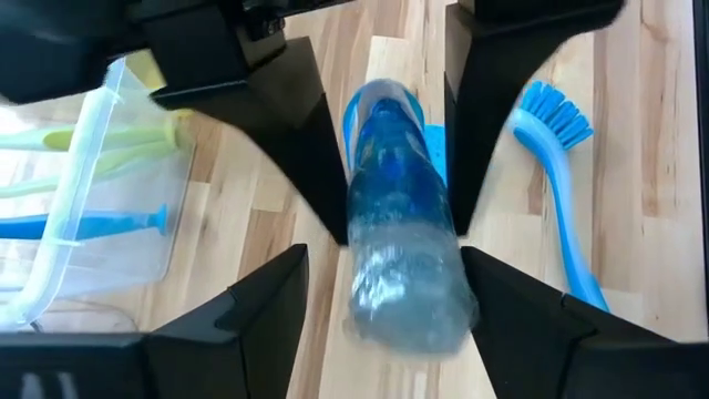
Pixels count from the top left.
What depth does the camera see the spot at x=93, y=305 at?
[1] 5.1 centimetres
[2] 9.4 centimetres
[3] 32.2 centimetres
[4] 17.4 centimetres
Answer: 3
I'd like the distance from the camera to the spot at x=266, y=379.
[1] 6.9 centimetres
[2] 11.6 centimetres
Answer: 1
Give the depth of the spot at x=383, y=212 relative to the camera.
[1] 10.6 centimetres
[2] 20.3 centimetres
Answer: 1
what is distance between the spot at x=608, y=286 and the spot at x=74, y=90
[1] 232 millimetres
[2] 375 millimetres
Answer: 2
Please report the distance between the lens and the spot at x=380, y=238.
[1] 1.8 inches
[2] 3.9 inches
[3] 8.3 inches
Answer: 2
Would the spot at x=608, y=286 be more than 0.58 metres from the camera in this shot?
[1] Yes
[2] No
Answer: 2
